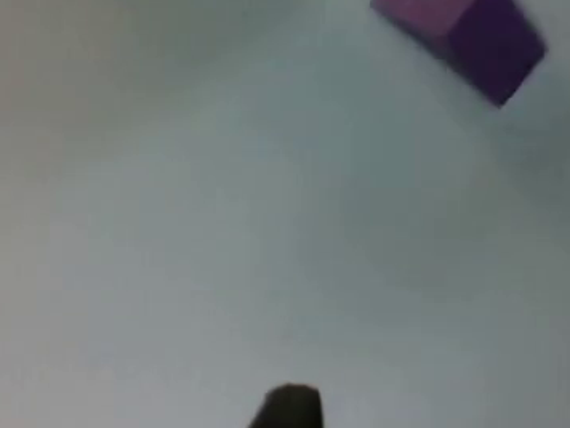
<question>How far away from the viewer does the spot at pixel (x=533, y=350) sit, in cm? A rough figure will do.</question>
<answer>The camera is 32 cm from the spot at pixel (x=533, y=350).</answer>
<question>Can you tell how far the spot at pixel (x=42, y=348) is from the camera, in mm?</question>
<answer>Maybe 328 mm.</answer>
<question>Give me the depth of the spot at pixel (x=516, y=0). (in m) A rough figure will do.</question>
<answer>Estimated at 0.33 m.</answer>
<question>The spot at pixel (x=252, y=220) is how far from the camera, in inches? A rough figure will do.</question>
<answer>13 in.</answer>
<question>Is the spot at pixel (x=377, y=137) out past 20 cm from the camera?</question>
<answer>Yep</answer>
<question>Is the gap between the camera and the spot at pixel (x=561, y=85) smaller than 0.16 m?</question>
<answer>Nope</answer>
